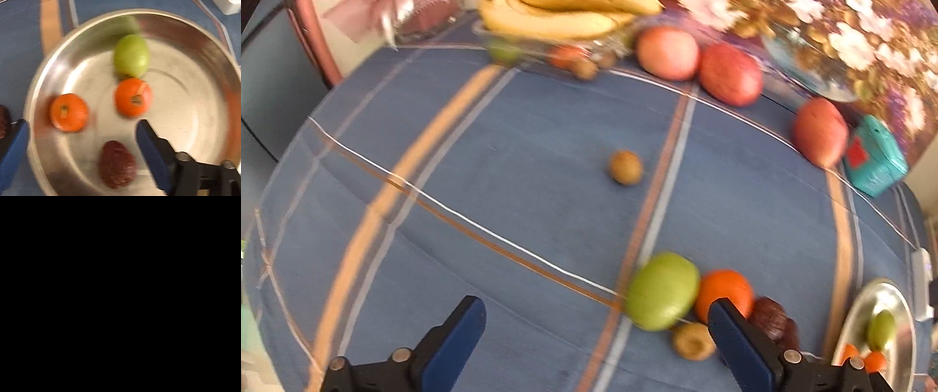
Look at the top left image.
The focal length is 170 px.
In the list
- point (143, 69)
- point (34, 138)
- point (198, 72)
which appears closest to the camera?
point (34, 138)

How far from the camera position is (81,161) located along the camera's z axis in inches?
6.41

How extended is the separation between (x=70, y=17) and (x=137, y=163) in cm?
19.1

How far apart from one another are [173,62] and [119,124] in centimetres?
9.4

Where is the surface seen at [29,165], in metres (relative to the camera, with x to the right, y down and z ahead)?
(-0.092, 0.075, 0.157)

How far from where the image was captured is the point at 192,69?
19.2 centimetres

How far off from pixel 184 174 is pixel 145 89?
0.097 meters

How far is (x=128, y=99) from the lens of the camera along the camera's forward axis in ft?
0.499

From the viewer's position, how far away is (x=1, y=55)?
0.186 metres

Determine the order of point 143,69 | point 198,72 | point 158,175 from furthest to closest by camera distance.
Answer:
point 198,72 > point 143,69 > point 158,175

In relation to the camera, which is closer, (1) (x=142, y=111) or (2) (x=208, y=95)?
(1) (x=142, y=111)

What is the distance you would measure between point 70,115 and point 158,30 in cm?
13.5

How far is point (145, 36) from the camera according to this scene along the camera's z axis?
0.633ft

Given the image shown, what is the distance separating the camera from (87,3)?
208 millimetres

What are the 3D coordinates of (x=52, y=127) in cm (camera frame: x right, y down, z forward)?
(-6.6, 3.0, 16.1)

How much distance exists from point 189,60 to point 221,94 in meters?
0.056

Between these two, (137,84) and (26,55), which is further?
(26,55)

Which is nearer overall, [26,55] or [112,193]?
[112,193]

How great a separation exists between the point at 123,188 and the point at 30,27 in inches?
8.96

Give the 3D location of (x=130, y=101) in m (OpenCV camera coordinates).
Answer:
(0.009, 0.003, 0.152)

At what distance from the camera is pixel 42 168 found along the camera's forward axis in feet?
0.431

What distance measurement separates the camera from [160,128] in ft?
0.580

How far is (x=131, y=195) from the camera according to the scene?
0.514ft
